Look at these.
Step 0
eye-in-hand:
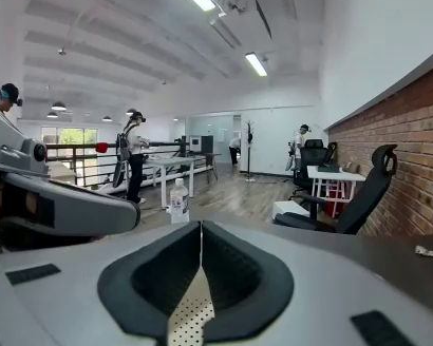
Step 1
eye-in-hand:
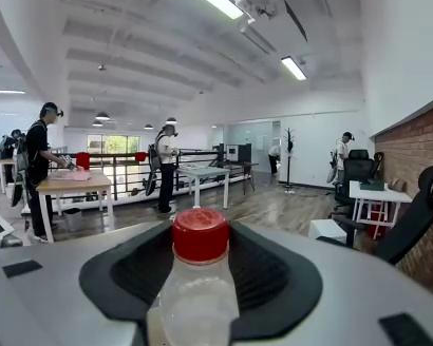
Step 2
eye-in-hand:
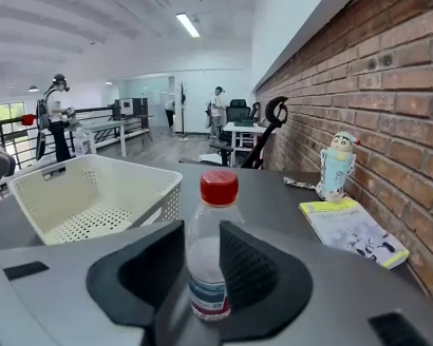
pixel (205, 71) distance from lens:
14 ft
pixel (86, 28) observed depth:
9 ft
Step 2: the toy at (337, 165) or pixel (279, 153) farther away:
pixel (279, 153)
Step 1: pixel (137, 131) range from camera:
19 ft
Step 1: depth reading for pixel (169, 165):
8 ft
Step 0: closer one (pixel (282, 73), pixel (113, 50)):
pixel (113, 50)
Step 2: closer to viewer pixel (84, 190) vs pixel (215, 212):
pixel (215, 212)
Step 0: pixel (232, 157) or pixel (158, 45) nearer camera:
pixel (158, 45)
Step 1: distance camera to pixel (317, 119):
13 ft
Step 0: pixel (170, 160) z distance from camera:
9 ft
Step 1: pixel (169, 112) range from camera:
20 ft
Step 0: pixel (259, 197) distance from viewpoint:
11 ft
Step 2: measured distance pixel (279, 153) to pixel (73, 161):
5 ft
